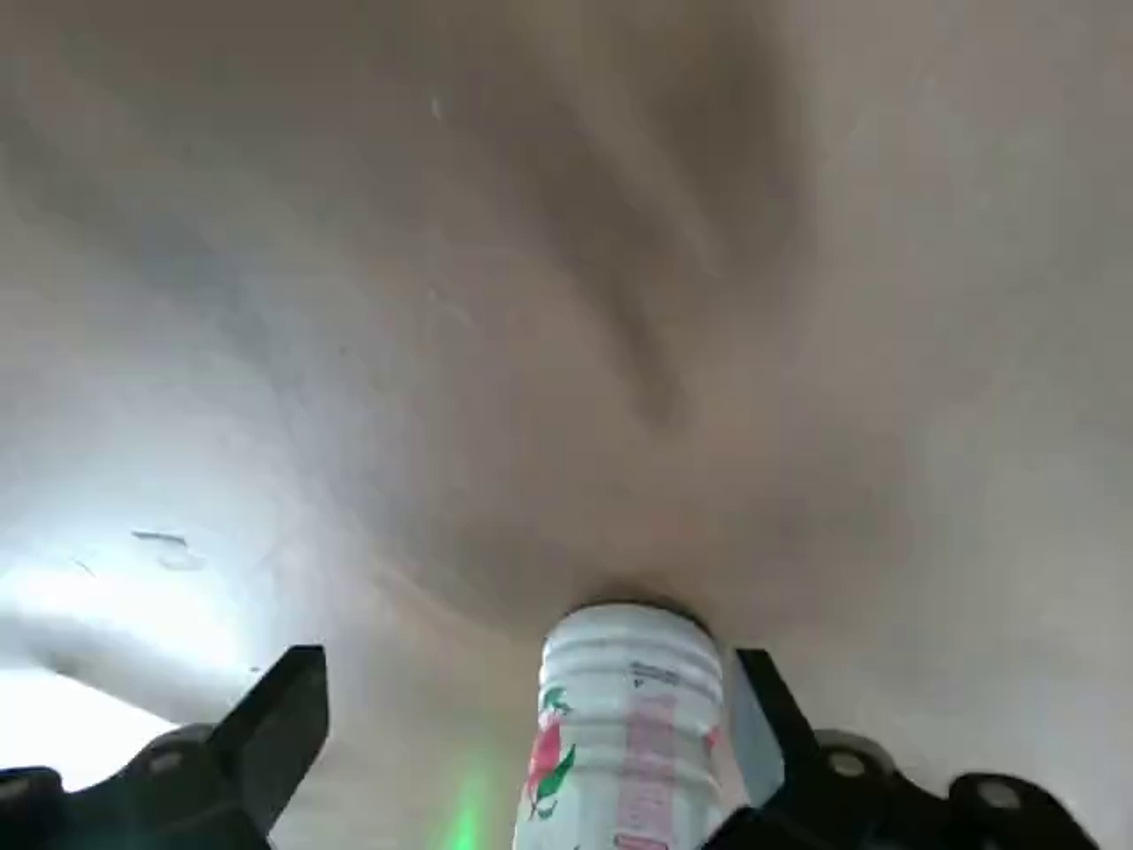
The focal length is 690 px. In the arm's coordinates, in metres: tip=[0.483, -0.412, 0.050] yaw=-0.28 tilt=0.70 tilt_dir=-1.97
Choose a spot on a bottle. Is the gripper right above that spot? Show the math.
Bottle: at (631, 677)
Going straight down, the gripper lands at: (560, 468)
Error right in the image ≈ 0.023 m
Error up in the image ≈ -0.067 m
Image right, in the arm's axes = (cos(yaw), sin(yaw)) = (cos(-0.28), sin(-0.28)) = (0.961, -0.276)
Image up, in the arm's axes = (-sin(yaw), cos(yaw)) = (0.276, 0.961)
Move = error right × image right + error up × image up = 0.023 × (0.961, -0.276) + (-0.067) × (0.276, 0.961) = (0.004, -0.071) m
Goal = tip + move = (0.483, -0.412) + (0.004, -0.071) = (0.487, -0.483) m
Length of the move = √(0.004² + (-0.071)²) = 0.071 m
Lined up (within 0.02 m)? 0.071 ≥ 0.02, so no
